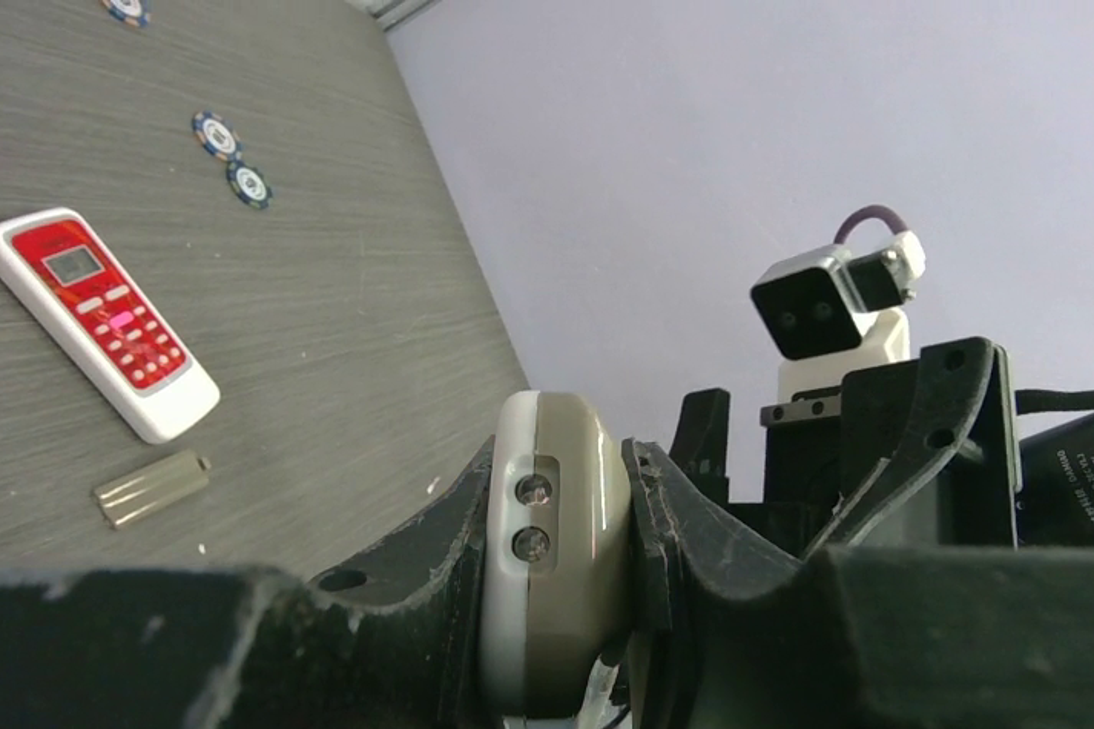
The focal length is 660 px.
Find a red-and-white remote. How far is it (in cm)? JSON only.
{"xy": [45, 252], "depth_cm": 33.7}
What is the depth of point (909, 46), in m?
0.731
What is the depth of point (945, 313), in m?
0.760
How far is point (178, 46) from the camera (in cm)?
50.0
